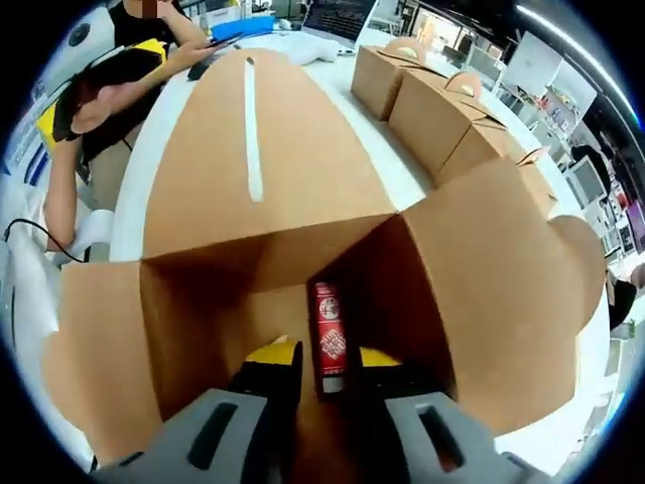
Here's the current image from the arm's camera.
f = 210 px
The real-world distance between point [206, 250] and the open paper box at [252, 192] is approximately 25 millimetres.
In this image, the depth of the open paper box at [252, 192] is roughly 66 millimetres.
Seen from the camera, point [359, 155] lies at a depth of 77 millimetres.
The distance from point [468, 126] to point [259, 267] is 187 millimetres.
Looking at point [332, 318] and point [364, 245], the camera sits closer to point [364, 245].
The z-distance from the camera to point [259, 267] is 89 millimetres.
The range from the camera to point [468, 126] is 128 millimetres.
